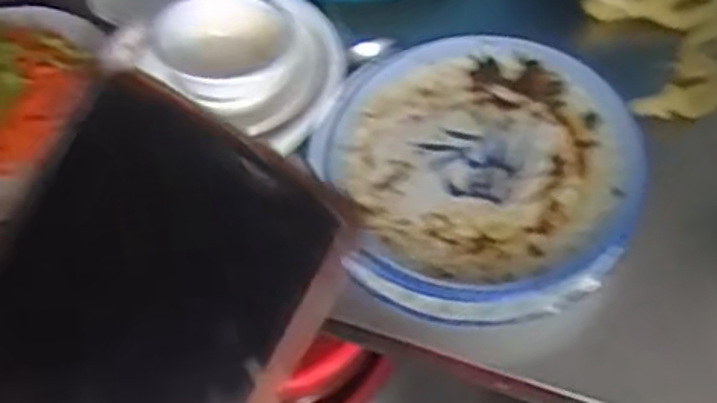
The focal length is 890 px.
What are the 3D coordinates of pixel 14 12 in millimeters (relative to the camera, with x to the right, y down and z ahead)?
(-314, -174, 833)

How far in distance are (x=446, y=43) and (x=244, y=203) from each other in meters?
0.549

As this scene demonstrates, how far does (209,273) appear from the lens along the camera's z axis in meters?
0.227

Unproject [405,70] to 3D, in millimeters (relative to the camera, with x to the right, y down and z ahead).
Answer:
(40, -111, 743)

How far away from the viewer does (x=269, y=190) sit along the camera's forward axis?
211mm

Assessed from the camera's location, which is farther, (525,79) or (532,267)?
(525,79)

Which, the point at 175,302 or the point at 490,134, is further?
the point at 490,134

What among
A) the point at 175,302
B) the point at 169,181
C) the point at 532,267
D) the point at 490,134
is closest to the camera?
the point at 169,181

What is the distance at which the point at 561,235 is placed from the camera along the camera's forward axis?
2.083ft

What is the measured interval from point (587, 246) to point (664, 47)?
261 millimetres

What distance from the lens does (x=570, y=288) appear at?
0.619 m

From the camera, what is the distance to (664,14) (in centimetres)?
79.1

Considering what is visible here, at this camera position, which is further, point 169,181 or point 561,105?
point 561,105

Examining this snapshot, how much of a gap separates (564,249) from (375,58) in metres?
0.235

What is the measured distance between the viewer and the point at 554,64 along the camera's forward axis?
71.5 cm

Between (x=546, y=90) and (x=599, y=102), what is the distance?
4.6cm

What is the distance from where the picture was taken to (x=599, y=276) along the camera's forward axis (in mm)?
624

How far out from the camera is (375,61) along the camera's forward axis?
74.2cm

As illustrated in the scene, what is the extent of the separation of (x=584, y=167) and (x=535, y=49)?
0.386 feet

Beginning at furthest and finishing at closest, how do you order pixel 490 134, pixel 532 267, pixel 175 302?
pixel 490 134 → pixel 532 267 → pixel 175 302

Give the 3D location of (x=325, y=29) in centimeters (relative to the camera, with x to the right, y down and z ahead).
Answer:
(-2.8, -14.7, 75.2)

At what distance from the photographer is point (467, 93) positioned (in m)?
0.722

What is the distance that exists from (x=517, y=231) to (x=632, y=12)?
0.279 meters
